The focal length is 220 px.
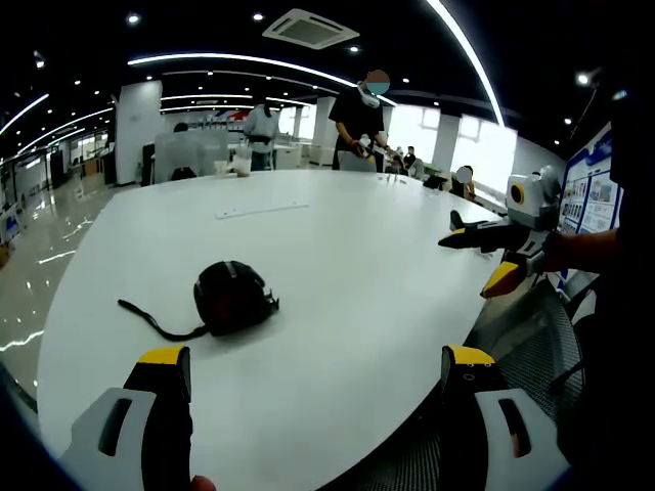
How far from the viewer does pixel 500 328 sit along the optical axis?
243mm

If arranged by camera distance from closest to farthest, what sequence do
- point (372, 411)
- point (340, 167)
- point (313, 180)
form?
point (372, 411)
point (313, 180)
point (340, 167)

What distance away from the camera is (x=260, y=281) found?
24.7cm

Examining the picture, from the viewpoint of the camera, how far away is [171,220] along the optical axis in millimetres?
489

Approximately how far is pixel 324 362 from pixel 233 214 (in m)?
0.478

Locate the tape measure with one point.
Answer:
(233, 295)

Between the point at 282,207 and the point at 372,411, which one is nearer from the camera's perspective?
the point at 372,411

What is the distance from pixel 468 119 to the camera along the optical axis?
395.3cm

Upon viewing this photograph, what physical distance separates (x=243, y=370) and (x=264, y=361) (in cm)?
2.8

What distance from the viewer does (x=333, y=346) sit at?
253mm

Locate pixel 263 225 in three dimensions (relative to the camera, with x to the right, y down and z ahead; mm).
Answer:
(-151, -59, 529)

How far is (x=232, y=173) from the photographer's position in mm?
1012

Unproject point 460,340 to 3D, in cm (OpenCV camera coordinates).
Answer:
(21.5, 14.4, 26.9)

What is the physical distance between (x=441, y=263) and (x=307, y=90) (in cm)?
723.9

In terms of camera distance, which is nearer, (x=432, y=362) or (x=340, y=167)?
(x=432, y=362)

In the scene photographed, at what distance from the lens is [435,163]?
502.8 centimetres

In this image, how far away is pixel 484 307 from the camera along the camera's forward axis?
33.7cm

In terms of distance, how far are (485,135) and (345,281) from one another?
604.1cm
